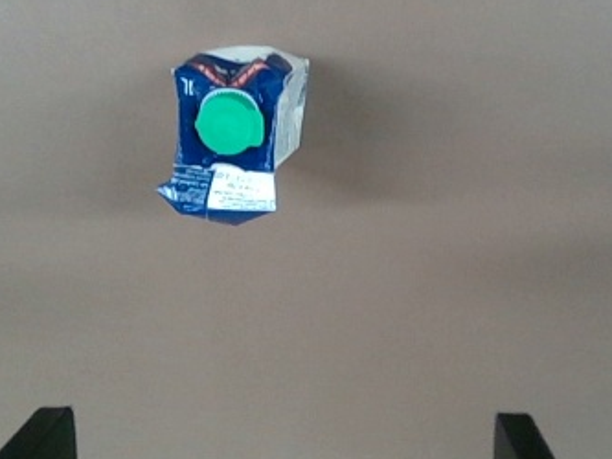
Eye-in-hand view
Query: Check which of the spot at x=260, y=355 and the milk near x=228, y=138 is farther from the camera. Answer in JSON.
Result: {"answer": "spot at x=260, y=355"}
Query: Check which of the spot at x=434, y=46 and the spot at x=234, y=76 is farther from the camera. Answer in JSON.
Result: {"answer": "spot at x=434, y=46"}
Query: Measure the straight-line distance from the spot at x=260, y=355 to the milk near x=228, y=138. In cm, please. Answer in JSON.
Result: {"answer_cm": 29.2}
